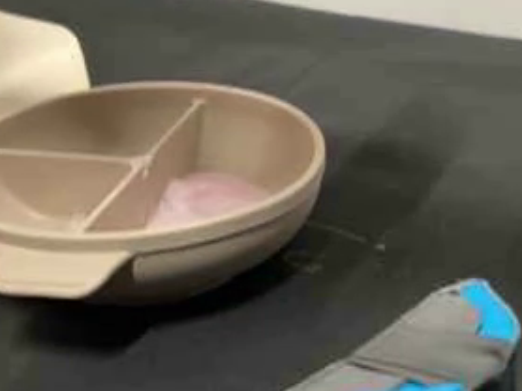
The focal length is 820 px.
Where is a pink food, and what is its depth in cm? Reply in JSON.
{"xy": [209, 194], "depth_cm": 41.9}
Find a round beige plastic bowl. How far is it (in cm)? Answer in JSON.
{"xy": [55, 190], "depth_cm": 40.3}
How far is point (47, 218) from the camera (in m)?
0.404
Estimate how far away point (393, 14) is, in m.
0.694
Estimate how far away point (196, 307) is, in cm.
36.5
